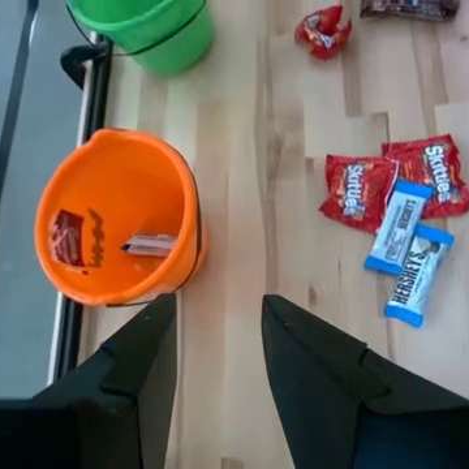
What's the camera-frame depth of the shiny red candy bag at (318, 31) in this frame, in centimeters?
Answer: It's about 48.2 centimeters away.
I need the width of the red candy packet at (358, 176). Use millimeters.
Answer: The red candy packet at (358, 176): about 64 millimeters.
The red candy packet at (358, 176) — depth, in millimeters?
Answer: Approximately 430 millimeters.
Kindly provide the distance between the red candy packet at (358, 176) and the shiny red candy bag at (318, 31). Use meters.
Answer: My estimate is 0.184 meters.
